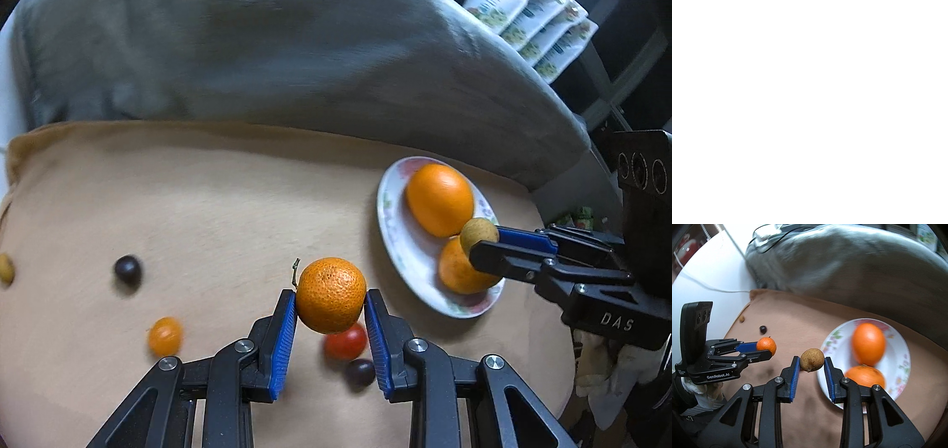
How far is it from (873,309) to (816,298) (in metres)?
0.14

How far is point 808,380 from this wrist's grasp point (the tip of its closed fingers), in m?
0.10

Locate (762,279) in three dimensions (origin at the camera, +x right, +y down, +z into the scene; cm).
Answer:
(-20.0, -22.1, 36.9)

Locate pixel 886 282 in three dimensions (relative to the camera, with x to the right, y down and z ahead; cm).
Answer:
(12.2, -8.2, 12.4)

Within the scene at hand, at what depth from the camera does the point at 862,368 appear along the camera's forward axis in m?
0.13

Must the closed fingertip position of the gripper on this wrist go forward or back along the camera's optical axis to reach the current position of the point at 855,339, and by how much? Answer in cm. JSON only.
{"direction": "forward", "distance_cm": 3.3}

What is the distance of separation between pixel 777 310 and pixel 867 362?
30.0 centimetres

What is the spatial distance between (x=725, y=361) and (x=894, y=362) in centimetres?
28.1

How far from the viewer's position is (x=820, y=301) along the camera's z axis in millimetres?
278

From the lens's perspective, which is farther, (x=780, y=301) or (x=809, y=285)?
(x=780, y=301)

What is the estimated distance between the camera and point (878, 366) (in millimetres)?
167

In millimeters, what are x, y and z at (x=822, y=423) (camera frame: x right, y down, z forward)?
(24, 176, 149)

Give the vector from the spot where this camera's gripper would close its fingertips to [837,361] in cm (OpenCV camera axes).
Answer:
(5.0, 1.9, 6.6)

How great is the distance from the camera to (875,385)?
0.216 ft

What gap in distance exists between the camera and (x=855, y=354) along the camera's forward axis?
161 mm

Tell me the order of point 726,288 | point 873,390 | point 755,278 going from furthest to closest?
point 755,278
point 726,288
point 873,390

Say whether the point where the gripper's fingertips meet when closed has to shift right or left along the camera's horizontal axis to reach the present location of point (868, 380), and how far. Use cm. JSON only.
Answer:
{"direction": "right", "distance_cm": 7.2}

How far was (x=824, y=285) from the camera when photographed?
204 millimetres

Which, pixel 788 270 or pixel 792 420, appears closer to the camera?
pixel 792 420

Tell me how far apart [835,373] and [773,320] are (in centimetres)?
28.0

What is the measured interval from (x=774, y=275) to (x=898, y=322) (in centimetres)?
37.7

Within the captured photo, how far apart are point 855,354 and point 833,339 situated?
5.6 centimetres

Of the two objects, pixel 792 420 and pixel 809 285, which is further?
pixel 809 285

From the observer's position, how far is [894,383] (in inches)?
5.06

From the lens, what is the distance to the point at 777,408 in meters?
0.05

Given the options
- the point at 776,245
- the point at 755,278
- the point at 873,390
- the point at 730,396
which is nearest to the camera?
the point at 873,390

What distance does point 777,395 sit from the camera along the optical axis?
0.204ft
